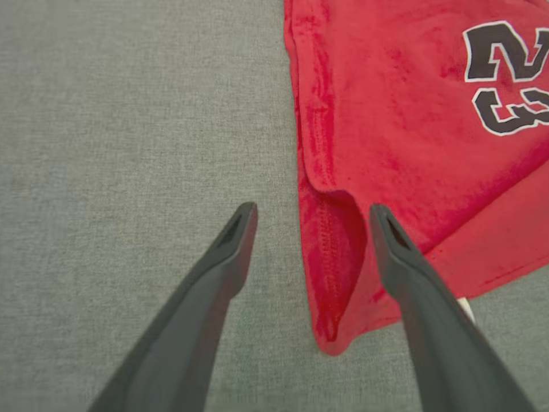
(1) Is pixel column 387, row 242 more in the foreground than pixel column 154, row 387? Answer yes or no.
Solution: no
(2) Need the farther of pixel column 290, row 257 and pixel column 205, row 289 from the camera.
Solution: pixel column 290, row 257
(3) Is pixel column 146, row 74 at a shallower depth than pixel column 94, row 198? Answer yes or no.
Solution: no
